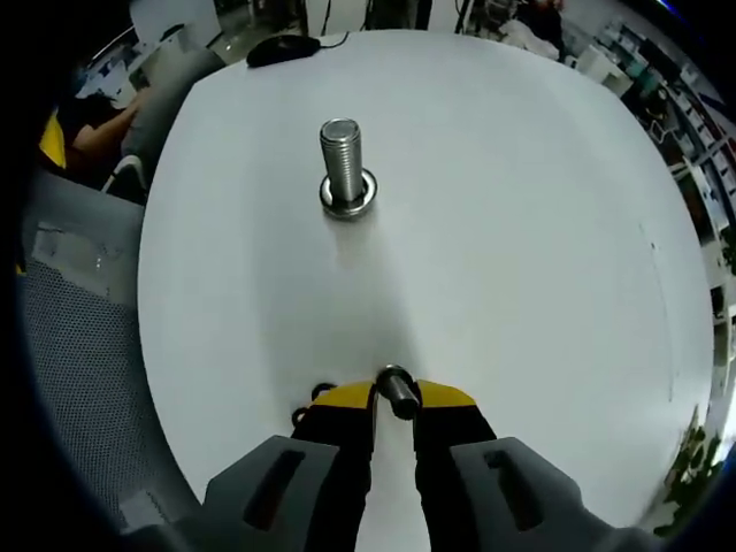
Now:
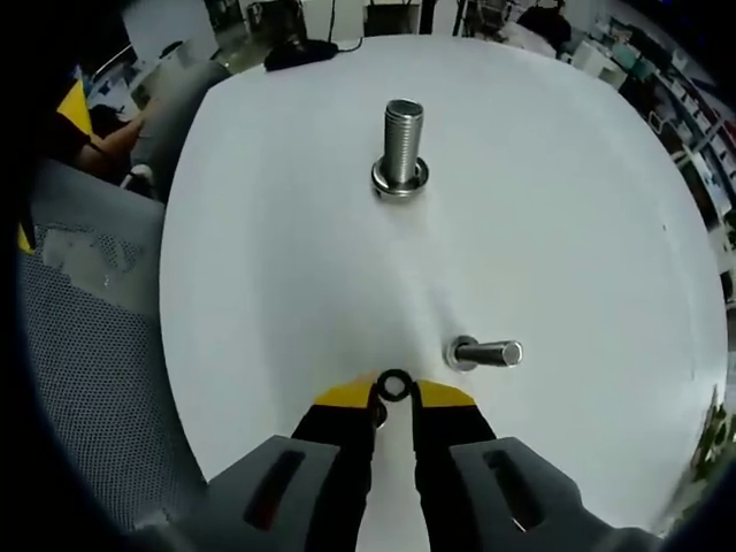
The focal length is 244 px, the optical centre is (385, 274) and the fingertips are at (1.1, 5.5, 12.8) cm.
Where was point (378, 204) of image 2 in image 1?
[328, 220]
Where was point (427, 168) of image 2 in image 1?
[376, 184]
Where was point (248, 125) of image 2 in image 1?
[224, 128]
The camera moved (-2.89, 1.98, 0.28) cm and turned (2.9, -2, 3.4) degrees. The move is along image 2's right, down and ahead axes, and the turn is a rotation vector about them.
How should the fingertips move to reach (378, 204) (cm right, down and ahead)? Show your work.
Match in image 1: (328, 220)
Lens distortion: small
Without the rotation = (328, 220) rotated by (-2.9, 2, -3.4) degrees = (335, 236)
Shift in x = 335 - 378 = -43 px
Pixels from centre = 335 - 385 = -50 px
Depth = (focal length * move right - pixels from centre * move ahead) / shift = (244 * (-2.89) - (-50) * 0.28) / (-43) = (-705.16 - (-14)) / (-43) = -691.16 / (-43) = 16.1 cm
Right of the camera ~ -0.4 cm
Down from the camera ~ -4.8 cm
From the fingertips = (right, down, depth) - fingertips = (-0.4, -4.8, 16.1) - (1.1, 5.5, 12.8) = (-1.5, -10.3, 3.3) cm
Between the fingers? no
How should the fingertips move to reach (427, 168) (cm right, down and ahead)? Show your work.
Match in image 1: (376, 184)
Lens distortion: too large to triangulate
Depth ~ 14.3 cm
Right of the camera ~ 2.7 cm
Down from the camera ~ -6.7 cm
From the fingertips = (right, down, depth) - fingertips = (2.7, -6.7, 14.3) - (1.1, 5.5, 12.8) = (1.6, -12.2, 1.5) cm
Between the fingers? no
